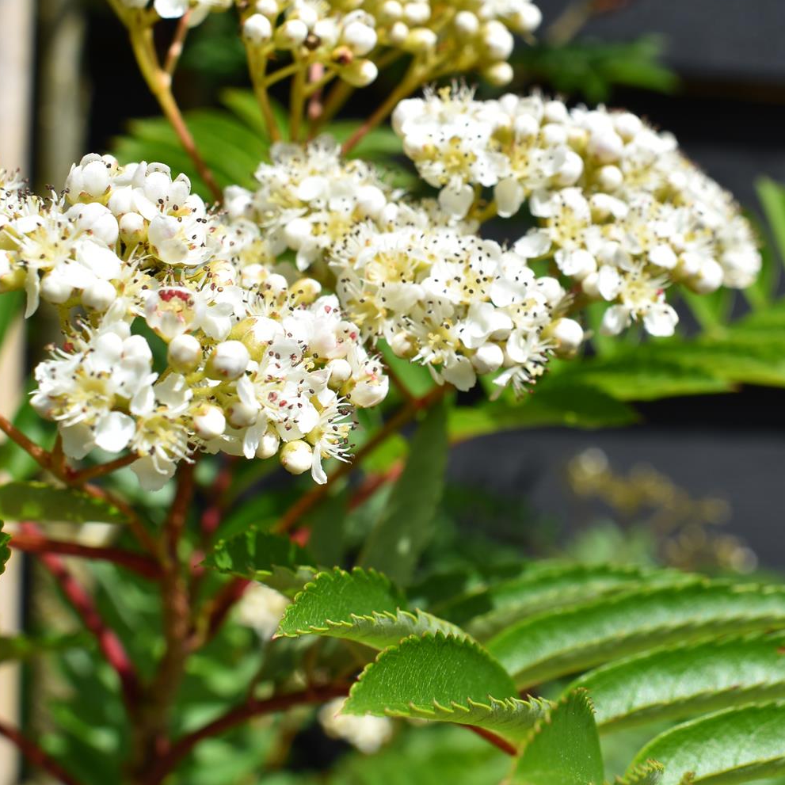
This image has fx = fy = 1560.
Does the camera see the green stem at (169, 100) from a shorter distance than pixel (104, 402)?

nope

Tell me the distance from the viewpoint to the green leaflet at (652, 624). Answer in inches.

7.4 in

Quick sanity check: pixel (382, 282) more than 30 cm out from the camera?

nope

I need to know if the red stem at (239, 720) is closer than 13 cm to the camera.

nope

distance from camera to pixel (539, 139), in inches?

8.0 in

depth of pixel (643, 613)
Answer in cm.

19.0 cm

